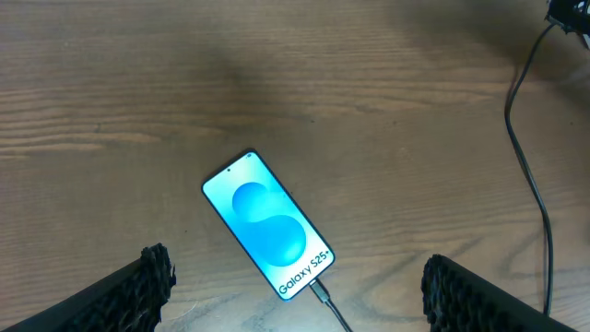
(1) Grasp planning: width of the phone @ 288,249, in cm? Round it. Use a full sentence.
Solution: In reality, the phone @ 288,249 is 7 cm wide.
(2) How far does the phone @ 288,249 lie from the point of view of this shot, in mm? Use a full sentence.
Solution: Relative to the camera, the phone @ 288,249 sits at a depth of 322 mm.
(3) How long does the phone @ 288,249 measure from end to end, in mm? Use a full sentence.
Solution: The overall length of the phone @ 288,249 works out to 156 mm.
